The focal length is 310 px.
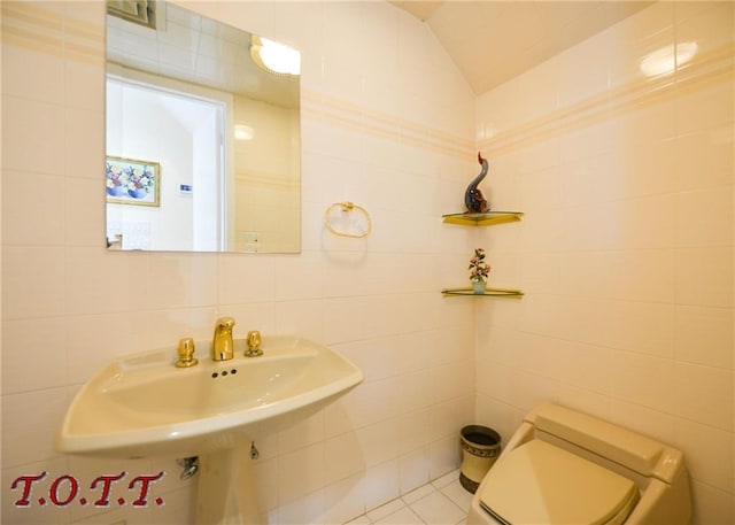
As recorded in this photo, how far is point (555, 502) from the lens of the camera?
92 cm

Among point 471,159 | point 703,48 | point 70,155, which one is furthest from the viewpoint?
point 471,159

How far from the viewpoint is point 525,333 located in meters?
1.50

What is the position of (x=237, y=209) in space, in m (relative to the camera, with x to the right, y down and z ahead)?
(-0.45, -0.18, 1.09)

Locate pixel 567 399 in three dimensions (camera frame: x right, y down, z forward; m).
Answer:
(0.87, 0.59, 1.35)

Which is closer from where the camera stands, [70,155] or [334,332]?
[70,155]

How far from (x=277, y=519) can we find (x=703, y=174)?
1888mm

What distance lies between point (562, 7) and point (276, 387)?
180 centimetres

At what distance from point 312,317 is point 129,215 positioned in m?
0.67

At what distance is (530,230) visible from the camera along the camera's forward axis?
149 centimetres

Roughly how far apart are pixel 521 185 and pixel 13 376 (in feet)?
6.31

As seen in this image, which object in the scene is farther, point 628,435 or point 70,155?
point 628,435

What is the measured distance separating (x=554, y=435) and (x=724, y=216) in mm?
954

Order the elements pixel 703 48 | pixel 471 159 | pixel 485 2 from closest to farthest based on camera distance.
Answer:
pixel 703 48
pixel 485 2
pixel 471 159

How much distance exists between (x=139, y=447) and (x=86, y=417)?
0.20 m

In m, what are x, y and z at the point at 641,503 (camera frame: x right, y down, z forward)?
(0.82, 0.72, 0.93)

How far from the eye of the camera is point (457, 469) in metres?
1.64

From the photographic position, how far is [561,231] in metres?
1.37

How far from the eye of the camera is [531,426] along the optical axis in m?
1.30

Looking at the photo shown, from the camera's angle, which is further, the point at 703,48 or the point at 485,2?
the point at 485,2

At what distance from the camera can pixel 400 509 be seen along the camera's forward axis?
1.37 metres

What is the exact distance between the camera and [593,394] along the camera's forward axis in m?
1.28

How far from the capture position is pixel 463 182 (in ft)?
5.50
